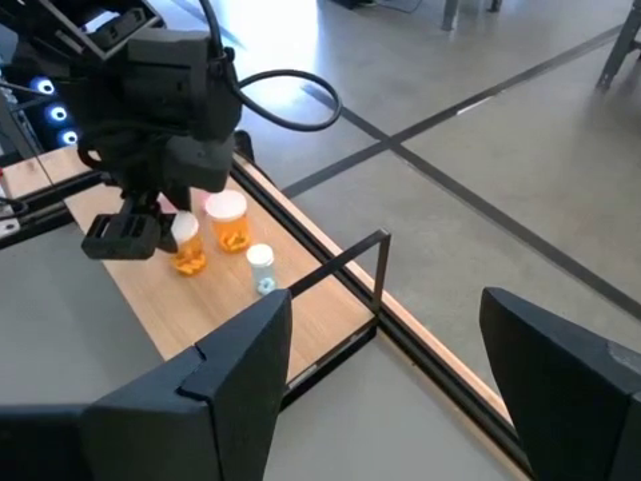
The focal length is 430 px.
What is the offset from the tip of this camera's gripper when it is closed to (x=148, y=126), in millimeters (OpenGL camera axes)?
(-149, 105, -234)

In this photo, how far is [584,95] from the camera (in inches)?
95.25

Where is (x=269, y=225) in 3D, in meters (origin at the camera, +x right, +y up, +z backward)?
(-0.064, 0.019, -0.561)

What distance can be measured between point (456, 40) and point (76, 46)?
3.132 m

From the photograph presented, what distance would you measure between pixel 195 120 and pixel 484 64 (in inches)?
111.58

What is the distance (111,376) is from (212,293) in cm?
13.6

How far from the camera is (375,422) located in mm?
435

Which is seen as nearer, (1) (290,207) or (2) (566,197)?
(1) (290,207)

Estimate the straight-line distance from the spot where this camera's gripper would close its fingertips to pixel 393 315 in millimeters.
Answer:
396

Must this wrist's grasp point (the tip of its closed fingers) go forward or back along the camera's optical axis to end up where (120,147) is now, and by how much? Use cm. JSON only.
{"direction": "forward", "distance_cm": 24.5}

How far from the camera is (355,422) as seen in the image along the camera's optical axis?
17.19 inches

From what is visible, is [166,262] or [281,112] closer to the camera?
[166,262]

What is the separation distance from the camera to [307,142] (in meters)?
2.174

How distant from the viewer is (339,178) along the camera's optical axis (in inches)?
77.79

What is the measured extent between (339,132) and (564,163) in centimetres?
111.1

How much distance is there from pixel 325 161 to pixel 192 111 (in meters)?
1.780

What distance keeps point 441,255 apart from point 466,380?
1.255 metres

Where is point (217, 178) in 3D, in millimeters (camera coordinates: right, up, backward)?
(-88, 53, -383)

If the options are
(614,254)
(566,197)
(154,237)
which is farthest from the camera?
(566,197)

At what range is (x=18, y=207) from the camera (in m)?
0.640

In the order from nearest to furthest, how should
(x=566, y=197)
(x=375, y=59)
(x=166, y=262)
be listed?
(x=166, y=262), (x=566, y=197), (x=375, y=59)

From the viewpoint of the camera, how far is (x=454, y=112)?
2.332 meters

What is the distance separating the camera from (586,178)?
1940 mm

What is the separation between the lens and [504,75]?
102.35 inches

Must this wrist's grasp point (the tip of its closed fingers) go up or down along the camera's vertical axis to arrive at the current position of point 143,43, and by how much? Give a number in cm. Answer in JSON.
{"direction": "up", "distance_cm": 15.0}

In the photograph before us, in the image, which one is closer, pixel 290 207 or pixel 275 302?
pixel 275 302

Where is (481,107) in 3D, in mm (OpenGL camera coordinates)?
(897, 740, -2361)
